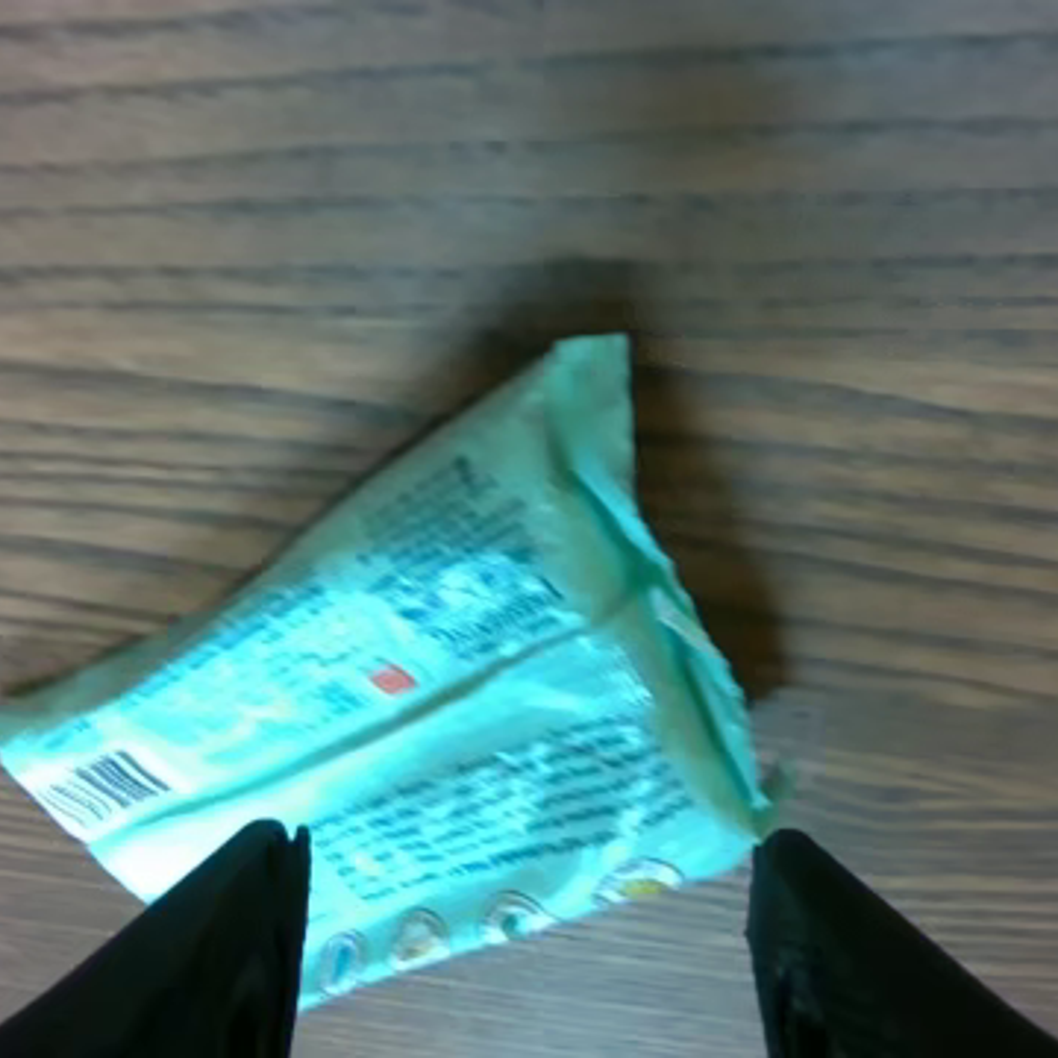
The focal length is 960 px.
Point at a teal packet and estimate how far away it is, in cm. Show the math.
Position in the image: (456, 700)
Opposite edges: (295, 540), (541, 927)
Span in pixels = √((541 − 295)² + (927 − 540)²) = 459 px
Real span ≈ 6.6 cm
Distance from the camera = focal length × real span / span in pixels = 960 × 6.6 / 459 = 13.8 cm
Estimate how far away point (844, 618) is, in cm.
14.6
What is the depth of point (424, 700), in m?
0.128
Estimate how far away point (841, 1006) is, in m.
0.069
